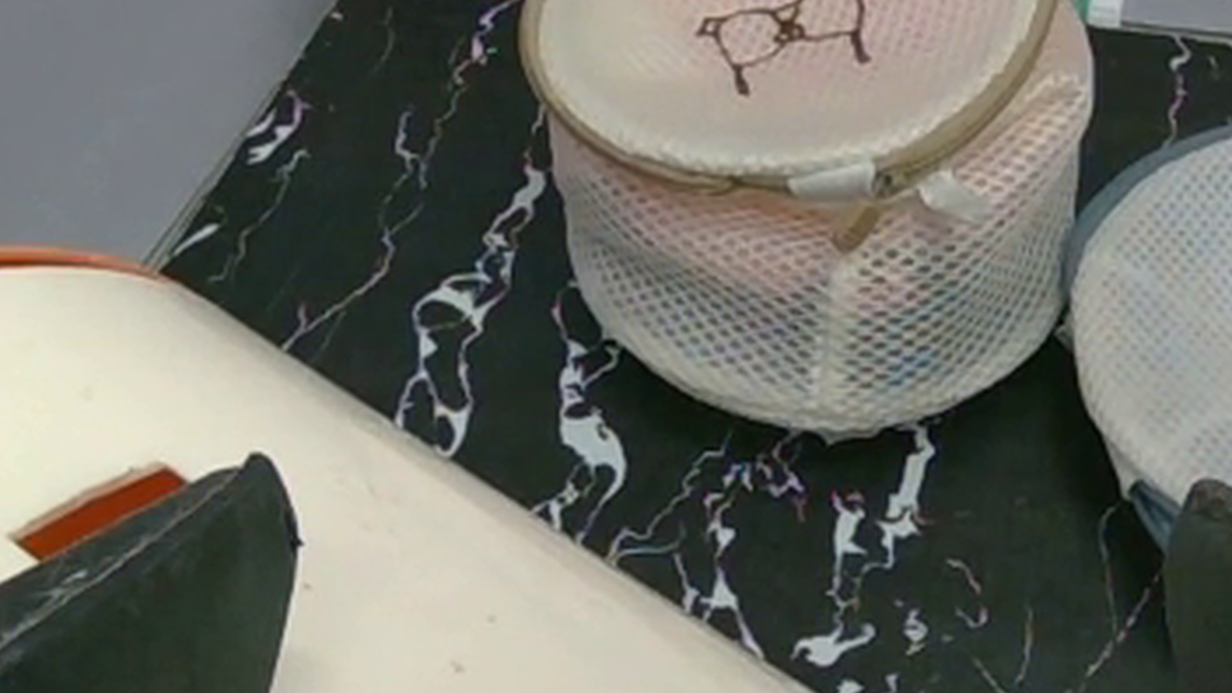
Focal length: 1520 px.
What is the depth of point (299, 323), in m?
0.517
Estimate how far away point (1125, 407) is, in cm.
43.2
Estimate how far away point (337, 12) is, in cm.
62.0
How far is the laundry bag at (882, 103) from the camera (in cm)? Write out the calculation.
Real size ≈ 16.1 cm
Opposite edges: (557, 182), (1085, 55)
Size in the image = √((1085 - 557)² + (182 - 55)²) = 543 px
Distance = focal length · real size / size in the image = 1520 · 16.1 / 543 = 45.1 cm
